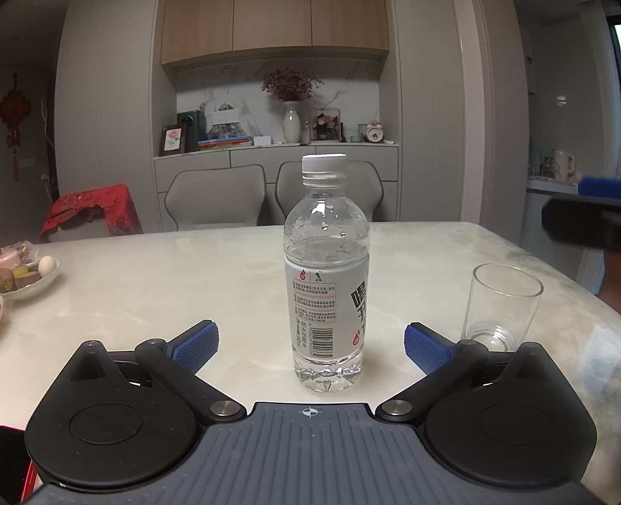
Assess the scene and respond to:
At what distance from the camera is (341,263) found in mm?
174

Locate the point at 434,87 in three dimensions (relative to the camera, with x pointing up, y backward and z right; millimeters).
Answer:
(863, -1209, 640)

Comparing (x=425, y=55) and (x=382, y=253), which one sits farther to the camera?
(x=425, y=55)

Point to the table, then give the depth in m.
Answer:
(155, 280), 0.426 m

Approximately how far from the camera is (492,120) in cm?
104.5

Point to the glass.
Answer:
[501, 307]

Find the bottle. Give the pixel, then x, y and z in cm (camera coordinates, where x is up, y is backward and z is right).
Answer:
(327, 272), at (-1.0, -17.4, 1.0)

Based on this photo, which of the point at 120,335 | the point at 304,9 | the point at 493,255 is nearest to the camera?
the point at 120,335

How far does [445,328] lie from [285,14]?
5.272ft

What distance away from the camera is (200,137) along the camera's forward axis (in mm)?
1475

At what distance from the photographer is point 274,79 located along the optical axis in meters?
1.273

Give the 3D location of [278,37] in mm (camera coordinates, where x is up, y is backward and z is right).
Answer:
(1124, -1177, -164)

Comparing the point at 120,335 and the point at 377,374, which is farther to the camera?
the point at 120,335

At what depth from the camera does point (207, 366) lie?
248 mm

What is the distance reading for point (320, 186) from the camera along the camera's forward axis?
0.172 meters

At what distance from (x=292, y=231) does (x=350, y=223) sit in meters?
0.036

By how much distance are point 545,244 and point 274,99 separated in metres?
1.896

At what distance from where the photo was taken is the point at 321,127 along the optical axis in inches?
59.01

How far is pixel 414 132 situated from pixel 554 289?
46.25 inches

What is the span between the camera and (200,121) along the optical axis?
1.456m
